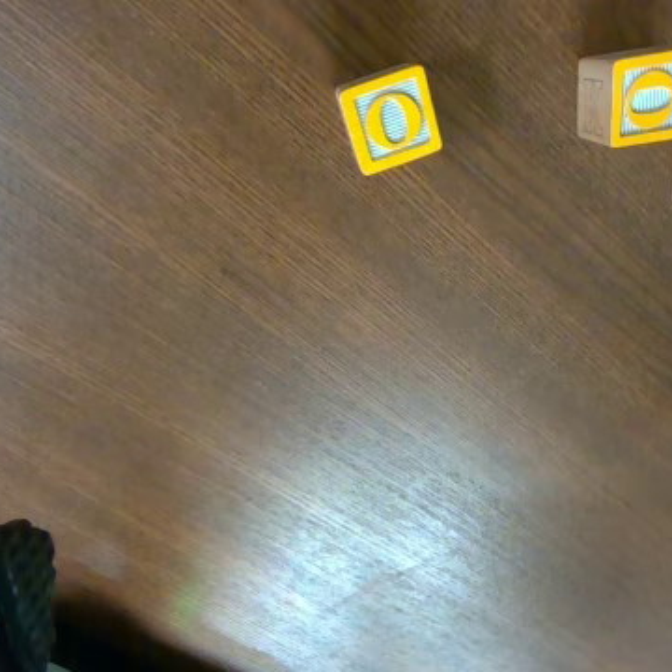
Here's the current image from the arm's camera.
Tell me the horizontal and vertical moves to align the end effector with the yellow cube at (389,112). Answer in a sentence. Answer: To point right at the yellow cube at (389,112), I need to shift 1.4 centimeters to the right and 5.0 centimeters up.
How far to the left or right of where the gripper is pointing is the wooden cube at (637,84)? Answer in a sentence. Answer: Taken left-right from the claw, the wooden cube at (637,84) is located 10.2 centimeters to the right.
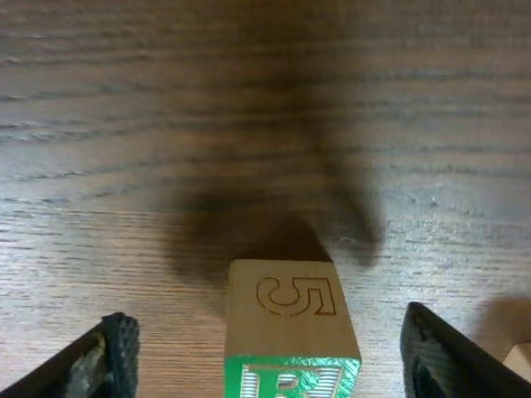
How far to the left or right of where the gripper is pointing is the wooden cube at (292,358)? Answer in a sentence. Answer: Taken left-right from the claw, the wooden cube at (292,358) is located 0.9 centimeters to the right.
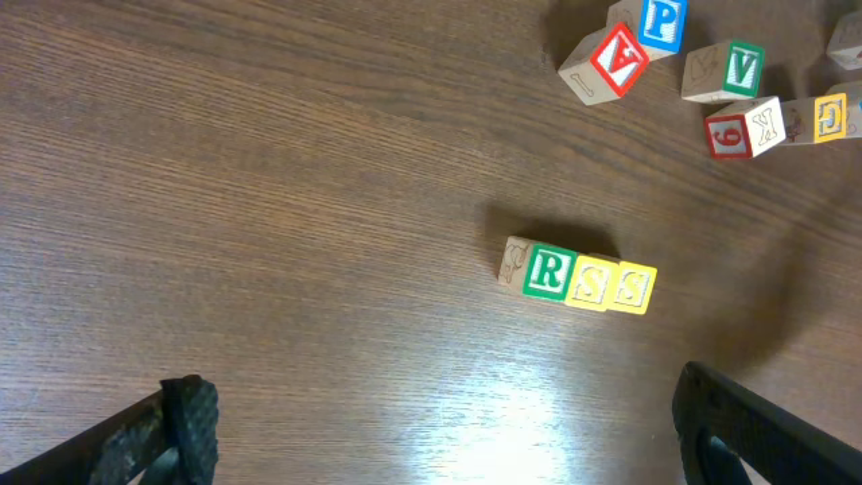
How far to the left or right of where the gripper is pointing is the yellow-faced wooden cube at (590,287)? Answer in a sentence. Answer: Taken left-right from the claw, the yellow-faced wooden cube at (590,287) is located 9.5 centimeters to the right.
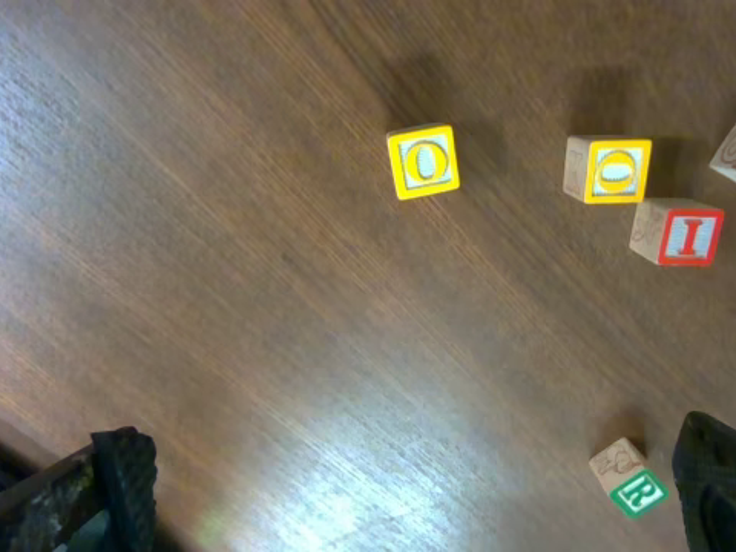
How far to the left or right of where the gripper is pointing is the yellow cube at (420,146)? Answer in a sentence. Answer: Taken left-right from the claw, the yellow cube at (420,146) is located 1.1 centimeters to the right.
